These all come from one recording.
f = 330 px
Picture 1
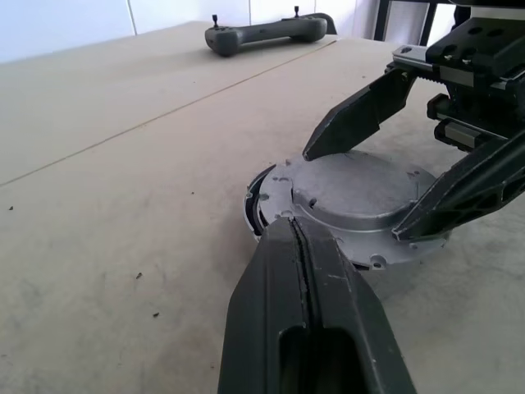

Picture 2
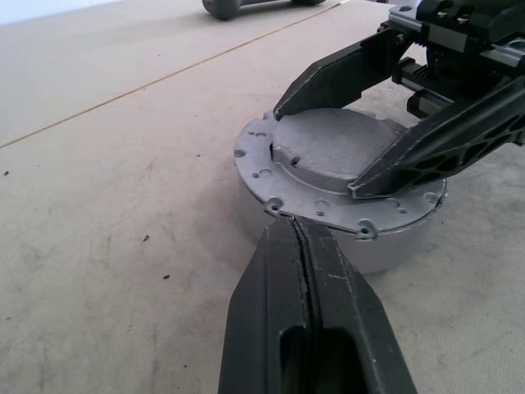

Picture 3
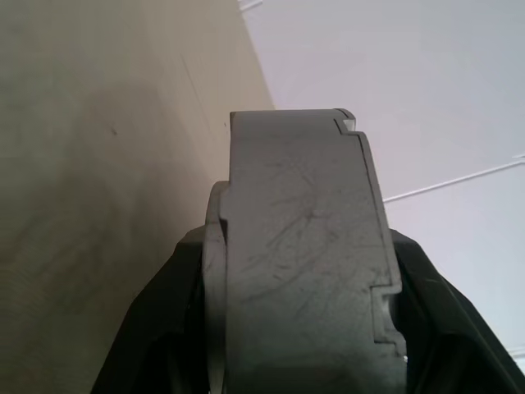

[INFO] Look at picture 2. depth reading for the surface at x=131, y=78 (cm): 31.3
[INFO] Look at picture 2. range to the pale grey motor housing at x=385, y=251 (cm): 12.2
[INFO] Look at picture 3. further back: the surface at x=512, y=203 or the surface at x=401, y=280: surface at x=512, y=203
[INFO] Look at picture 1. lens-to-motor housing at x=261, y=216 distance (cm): 15.6
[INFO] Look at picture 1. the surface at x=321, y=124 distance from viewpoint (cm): 18.9
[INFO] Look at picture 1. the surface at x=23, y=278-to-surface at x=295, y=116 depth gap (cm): 14.6
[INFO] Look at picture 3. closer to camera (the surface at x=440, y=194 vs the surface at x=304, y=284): surface at x=304, y=284
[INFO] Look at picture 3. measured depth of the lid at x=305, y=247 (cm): 6.4
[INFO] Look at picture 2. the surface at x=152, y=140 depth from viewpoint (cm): 22.6
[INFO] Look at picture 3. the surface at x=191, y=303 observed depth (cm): 6.1
